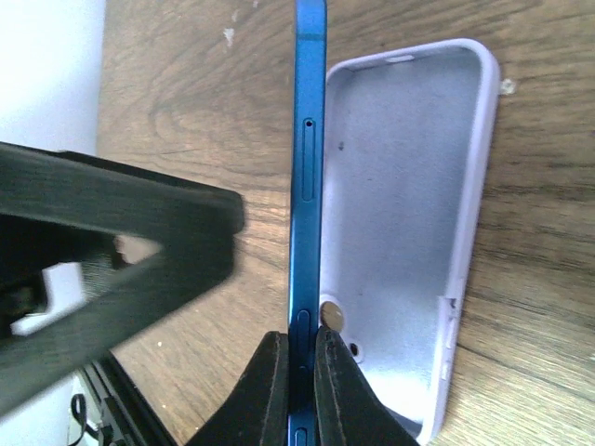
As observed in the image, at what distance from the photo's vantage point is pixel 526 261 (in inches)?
4.60

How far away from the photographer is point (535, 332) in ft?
0.375

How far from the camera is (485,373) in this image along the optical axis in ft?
0.412

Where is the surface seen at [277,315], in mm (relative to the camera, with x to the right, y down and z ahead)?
(-10, 53, 209)

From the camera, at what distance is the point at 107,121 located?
0.477 metres

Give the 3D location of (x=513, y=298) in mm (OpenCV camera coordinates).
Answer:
(73, 25, 120)

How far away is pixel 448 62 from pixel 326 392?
4.91 inches

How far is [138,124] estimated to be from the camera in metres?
0.386

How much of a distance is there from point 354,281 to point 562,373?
0.083 m

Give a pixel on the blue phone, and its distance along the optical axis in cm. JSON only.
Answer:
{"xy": [306, 176], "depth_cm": 8.6}

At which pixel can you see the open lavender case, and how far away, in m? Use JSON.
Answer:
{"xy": [409, 205], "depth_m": 0.149}

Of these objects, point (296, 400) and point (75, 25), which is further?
point (75, 25)

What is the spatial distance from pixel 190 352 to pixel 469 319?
0.228 meters

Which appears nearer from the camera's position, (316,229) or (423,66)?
(316,229)

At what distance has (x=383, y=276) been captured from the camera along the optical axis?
0.157 metres

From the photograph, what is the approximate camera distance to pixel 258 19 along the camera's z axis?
229 millimetres

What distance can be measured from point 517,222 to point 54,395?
726mm

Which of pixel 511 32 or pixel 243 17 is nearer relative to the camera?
pixel 511 32

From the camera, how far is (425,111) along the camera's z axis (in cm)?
14.4
